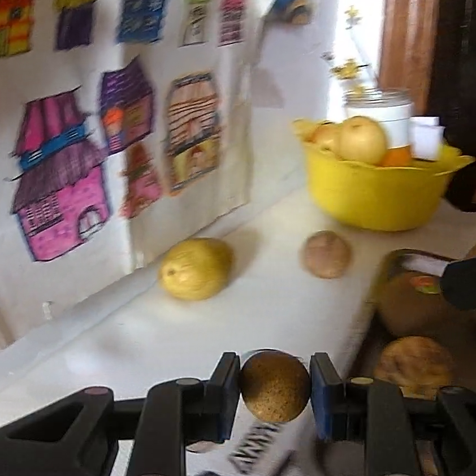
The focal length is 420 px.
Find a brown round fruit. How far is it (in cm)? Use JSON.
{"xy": [325, 251], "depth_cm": 39.3}
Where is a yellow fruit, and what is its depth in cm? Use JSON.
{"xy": [196, 267], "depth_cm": 33.5}
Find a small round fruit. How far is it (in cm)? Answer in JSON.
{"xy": [275, 382], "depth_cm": 13.6}
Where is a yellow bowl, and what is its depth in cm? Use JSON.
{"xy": [375, 198], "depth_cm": 44.1}
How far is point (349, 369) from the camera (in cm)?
29.0
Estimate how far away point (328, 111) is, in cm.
59.2
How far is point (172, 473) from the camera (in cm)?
6.4
